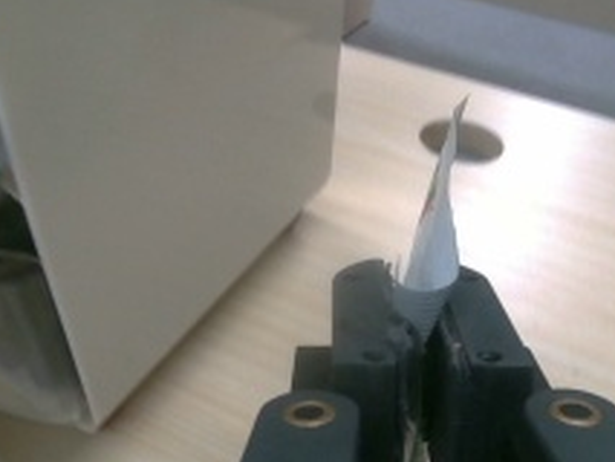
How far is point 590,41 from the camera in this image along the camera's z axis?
6.874ft

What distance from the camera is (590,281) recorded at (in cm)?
27.6

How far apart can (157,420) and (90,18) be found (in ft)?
0.438

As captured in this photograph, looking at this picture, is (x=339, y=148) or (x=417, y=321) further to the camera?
(x=339, y=148)

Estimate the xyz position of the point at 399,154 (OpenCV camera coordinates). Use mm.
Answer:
(52, -42, 351)

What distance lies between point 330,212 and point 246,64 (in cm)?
12.4

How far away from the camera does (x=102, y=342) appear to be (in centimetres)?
17.4

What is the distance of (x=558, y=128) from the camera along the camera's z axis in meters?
0.386

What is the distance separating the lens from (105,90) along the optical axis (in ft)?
0.470

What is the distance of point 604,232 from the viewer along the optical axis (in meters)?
0.306

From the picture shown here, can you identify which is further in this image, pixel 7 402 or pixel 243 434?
pixel 243 434

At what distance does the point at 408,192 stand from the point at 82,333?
0.652 ft

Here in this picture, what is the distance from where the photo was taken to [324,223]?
0.299 meters

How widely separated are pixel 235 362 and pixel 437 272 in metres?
0.153

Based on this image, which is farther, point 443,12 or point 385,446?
point 443,12

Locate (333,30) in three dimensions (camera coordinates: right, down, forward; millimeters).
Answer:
(10, -76, 243)

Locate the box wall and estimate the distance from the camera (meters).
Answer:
(168, 125), 0.169 meters

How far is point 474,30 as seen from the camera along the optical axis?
2.106m
